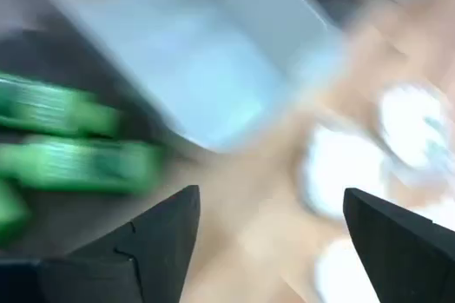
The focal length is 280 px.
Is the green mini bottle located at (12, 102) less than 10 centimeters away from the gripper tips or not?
no
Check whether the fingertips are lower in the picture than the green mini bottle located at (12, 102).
yes
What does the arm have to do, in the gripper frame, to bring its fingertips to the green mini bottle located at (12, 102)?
left: 16.6 centimeters / up: 2.2 centimeters / forward: 8.7 centimeters
